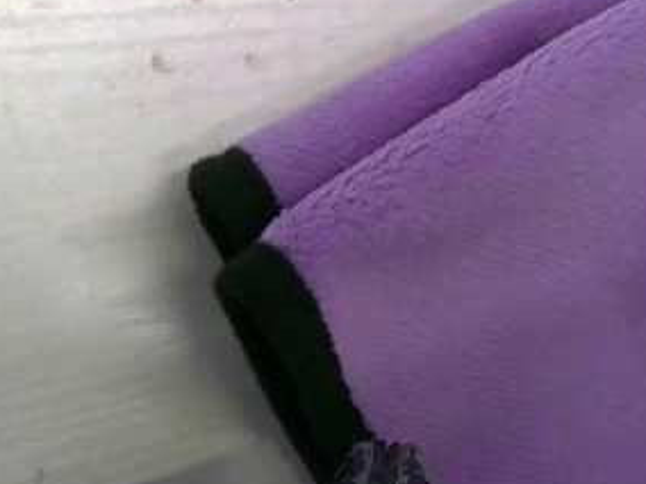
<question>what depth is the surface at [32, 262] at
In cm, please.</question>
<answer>16.0</answer>
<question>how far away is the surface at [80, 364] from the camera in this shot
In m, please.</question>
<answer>0.164</answer>
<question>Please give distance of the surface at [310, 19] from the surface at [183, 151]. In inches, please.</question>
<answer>1.5</answer>
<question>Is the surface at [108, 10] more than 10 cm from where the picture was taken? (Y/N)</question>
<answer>Y.</answer>
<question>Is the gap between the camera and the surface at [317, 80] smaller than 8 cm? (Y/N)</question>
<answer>N.</answer>
